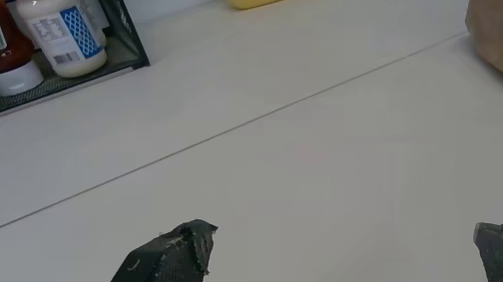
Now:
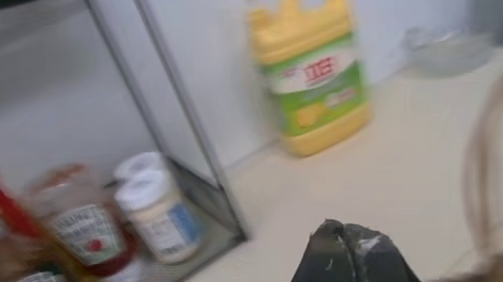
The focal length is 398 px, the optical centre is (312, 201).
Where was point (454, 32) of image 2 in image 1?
out of view
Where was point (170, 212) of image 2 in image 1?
[63, 12]
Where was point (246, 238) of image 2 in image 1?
[147, 64]
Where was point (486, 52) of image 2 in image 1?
out of view
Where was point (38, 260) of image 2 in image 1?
out of view
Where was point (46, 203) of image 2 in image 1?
out of view
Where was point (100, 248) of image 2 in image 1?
out of view
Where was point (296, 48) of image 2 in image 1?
out of view
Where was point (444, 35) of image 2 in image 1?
out of view
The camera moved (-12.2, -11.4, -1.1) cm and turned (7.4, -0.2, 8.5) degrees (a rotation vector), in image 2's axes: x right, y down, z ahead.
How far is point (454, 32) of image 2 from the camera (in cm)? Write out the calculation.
Same point in image 1: out of view, so can't triangulate
Depth ≈ 77.0 cm
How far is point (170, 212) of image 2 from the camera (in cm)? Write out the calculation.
Same point in image 1: (63, 12)
Lens distortion: too large to triangulate
Depth ≈ 43.2 cm
